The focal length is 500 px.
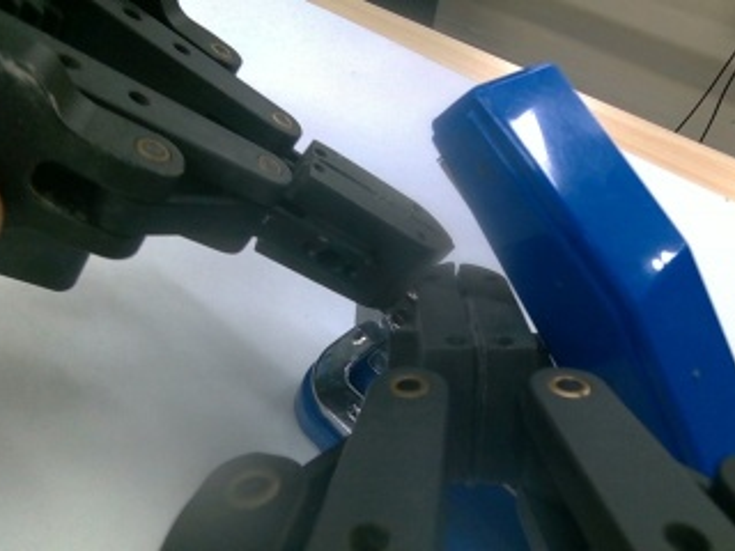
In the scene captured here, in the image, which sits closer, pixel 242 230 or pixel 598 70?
pixel 242 230

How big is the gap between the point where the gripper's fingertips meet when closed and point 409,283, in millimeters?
11

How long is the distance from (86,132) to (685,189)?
258 mm

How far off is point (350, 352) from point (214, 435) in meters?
0.042

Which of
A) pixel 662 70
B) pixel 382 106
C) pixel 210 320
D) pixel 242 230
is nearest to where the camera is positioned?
pixel 242 230

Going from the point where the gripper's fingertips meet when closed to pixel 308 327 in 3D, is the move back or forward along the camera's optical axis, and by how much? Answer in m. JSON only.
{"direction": "forward", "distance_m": 0.054}

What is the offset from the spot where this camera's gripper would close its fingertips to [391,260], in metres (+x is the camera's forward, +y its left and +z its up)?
(0.001, 0.013, 0.010)

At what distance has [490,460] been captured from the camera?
7.1cm

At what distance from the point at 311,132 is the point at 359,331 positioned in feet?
0.473

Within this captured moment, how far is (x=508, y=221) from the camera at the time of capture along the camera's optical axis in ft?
0.249

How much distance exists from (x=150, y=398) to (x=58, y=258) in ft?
0.191

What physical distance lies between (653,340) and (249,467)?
0.056 meters

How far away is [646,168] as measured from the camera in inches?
9.74

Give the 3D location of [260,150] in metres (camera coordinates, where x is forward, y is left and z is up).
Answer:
(0.099, 0.020, 0.024)

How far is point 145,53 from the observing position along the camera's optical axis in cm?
10.3

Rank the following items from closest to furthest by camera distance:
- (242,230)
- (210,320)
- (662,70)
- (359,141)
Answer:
(242,230) < (210,320) < (359,141) < (662,70)

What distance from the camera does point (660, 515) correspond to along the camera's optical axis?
4.1cm

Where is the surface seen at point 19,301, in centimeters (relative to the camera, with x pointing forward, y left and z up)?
(16.9, 11.0, -0.8)

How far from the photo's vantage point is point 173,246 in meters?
0.189

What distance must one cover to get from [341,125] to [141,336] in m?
0.149

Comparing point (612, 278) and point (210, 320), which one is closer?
point (612, 278)

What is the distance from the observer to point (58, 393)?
0.479 ft

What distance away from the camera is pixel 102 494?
12.7cm

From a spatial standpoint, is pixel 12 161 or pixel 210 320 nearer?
pixel 12 161

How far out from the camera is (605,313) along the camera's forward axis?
69 mm

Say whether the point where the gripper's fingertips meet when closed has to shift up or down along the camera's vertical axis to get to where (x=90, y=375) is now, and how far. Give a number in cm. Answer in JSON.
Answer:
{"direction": "down", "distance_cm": 2.2}

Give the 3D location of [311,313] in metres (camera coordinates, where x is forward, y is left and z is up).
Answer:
(0.169, 0.018, -0.013)
